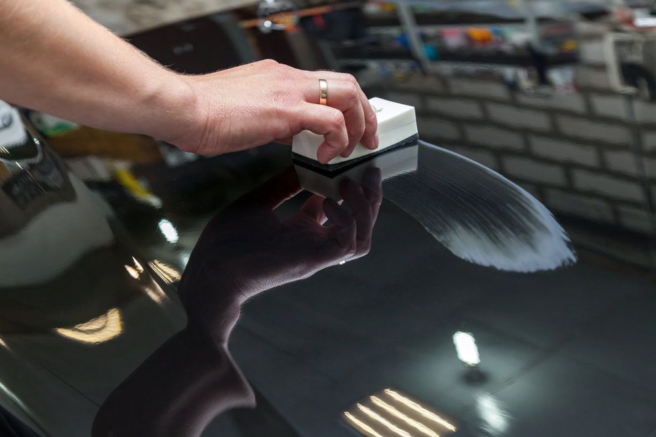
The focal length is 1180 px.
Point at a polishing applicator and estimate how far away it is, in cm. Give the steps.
Location: (386, 132)
Endpoints: (294, 160), (415, 119)
Apparent size = sqrt((415 - 294)^2 + (160 - 119)^2) = 128 px
Physical size ≈ 8.5 cm
Distance from the camera = focal length * physical size / apparent size = 1180 * 8.5 / 128 = 78.4 cm
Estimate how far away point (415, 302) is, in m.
0.60
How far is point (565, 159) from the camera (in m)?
0.71
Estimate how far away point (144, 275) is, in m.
0.68
